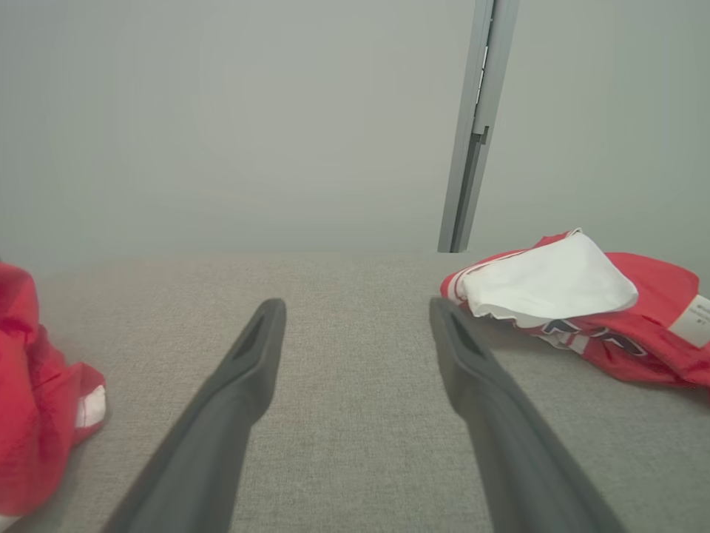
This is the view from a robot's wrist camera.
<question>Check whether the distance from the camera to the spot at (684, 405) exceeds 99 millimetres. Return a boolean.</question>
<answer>True</answer>
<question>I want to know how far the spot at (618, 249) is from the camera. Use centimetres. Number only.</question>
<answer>80.6</answer>
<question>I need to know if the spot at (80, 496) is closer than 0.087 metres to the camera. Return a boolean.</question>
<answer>False</answer>
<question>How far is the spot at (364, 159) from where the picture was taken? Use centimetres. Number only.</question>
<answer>70.2</answer>
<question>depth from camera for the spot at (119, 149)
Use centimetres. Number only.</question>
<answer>66.6</answer>
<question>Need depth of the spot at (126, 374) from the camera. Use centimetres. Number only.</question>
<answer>26.0</answer>
